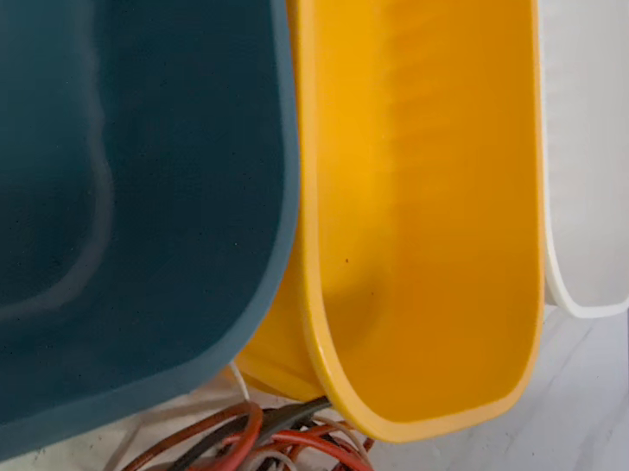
Which is closer to the camera if you compare the point at (x=470, y=159) and the point at (x=96, y=219)?
point at (x=96, y=219)
does the camera sit more than 60cm from the point at (x=339, y=175)
No
Calculate the distance from the point at (x=96, y=5) to the point at (x=96, y=219). Give it in cm. A rough figure will do. Leave out the unit.
6
Which one is less deep in the scene, the point at (x=96, y=5) or the point at (x=388, y=248)?
point at (x=96, y=5)
Checking: how far is the point at (x=96, y=229) from my camera right now? Give it in cm. A rough figure will do. Leave out the unit.
17
Distance of the point at (x=198, y=91) from the lens? Give it in cm. A rough figure will do. Leave out the unit.
16
Between the point at (x=470, y=159) and the point at (x=96, y=229), what's the distance? Give it in cm. A rough figure will do. Leave out the unit.
19
Quick check: how far is the point at (x=198, y=91) from the point at (x=388, y=248)? Give it in cm. A rough figure will do. Leave out the unit.
17
